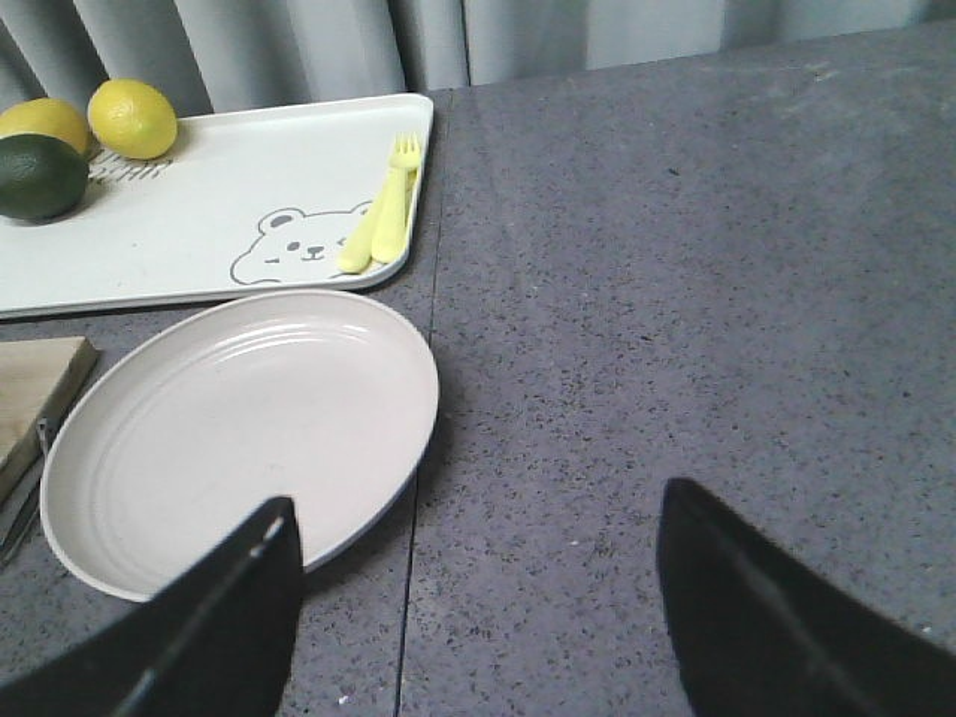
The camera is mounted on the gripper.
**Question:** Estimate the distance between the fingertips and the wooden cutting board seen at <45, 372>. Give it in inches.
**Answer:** Around 16.2in

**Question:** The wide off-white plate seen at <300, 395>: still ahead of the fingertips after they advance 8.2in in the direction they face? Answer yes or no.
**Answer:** Yes

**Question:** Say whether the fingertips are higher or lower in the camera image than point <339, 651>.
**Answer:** Higher

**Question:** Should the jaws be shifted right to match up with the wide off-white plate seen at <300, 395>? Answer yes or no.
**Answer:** No

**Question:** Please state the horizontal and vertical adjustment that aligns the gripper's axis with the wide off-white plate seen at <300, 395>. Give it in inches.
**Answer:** Left 4.0in and down 4.0in

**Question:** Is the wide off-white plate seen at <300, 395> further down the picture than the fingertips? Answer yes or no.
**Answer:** No

